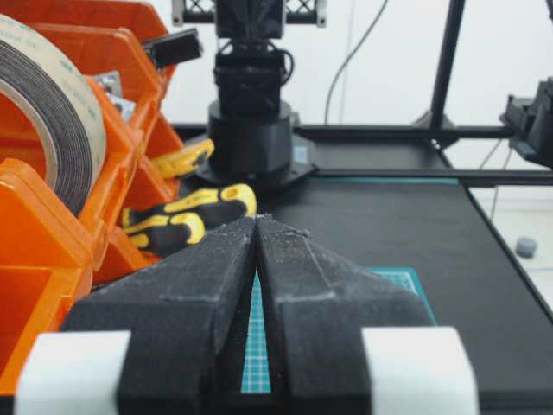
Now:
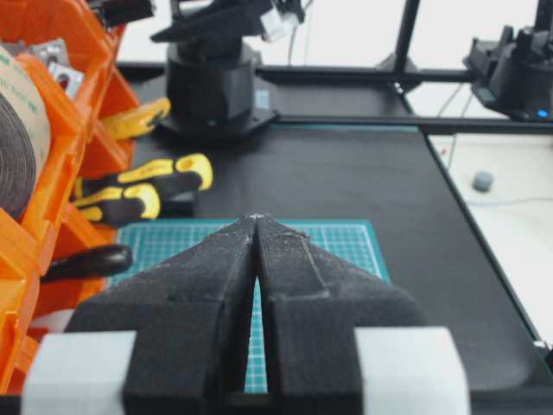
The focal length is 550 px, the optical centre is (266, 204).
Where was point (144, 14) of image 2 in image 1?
[192, 55]
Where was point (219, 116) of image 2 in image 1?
[259, 169]
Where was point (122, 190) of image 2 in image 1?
[168, 218]
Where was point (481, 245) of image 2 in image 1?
[532, 293]
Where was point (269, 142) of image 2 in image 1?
[308, 194]
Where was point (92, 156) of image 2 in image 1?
[139, 189]
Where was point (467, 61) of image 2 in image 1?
[504, 118]
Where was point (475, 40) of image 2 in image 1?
[511, 97]
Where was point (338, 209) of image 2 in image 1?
[380, 257]
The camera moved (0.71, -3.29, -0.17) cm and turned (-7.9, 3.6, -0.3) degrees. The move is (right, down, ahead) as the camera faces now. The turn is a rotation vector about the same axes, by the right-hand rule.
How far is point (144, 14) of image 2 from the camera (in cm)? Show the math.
Match in image 1: (192, 55)
Lens distortion: small
With the camera's turn undone = (192, 55) rotated by (7.9, -3.6, 0.3) degrees = (153, -33)
Parallax in y = -33 − 14 = -47 px
Pixels from centre = -33 − 204 = -237 px
Depth = (focal length × move down − pixels from centre × move ahead) / parallax = (550 × (-3.29) − (-237) × (-0.17)) / (-47) = (-1809.5 − 40.29) / (-47) = -1849.79 / (-47) = 39.4 cm
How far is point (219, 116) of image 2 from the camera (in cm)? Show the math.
Match in image 1: (259, 169)
Lens distortion: small
With the camera's turn undone = (259, 169) rotated by (7.9, -3.6, 0.3) degrees = (224, 91)
Parallax in y = 91 − 116 = -25 px
Pixels from centre = 91 − 204 = -113 px
Depth = (focal length × move down − pixels from centre × move ahead) / parallax = (550 × (-3.29) − (-113) × (-0.17)) / (-25) = (-1809.5 − 19.21) / (-25) = -1828.71 / (-25) = 73.1 cm
